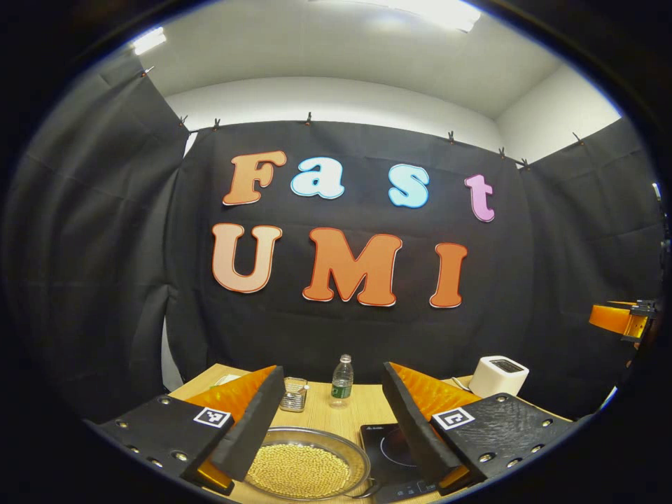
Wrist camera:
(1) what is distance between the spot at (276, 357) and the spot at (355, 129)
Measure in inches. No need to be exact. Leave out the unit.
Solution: 46
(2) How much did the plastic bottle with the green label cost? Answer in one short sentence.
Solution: I can't tell from the photo what the bottle cost.
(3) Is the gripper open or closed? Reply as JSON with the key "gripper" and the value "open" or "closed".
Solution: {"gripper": "open"}
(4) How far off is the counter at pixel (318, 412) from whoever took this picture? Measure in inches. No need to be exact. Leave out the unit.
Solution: 20
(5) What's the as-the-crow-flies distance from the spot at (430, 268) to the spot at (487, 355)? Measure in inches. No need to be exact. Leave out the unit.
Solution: 21
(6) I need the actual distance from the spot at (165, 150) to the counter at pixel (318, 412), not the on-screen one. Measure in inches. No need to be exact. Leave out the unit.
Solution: 55
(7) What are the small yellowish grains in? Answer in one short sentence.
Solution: The grains are in a round metal pan.
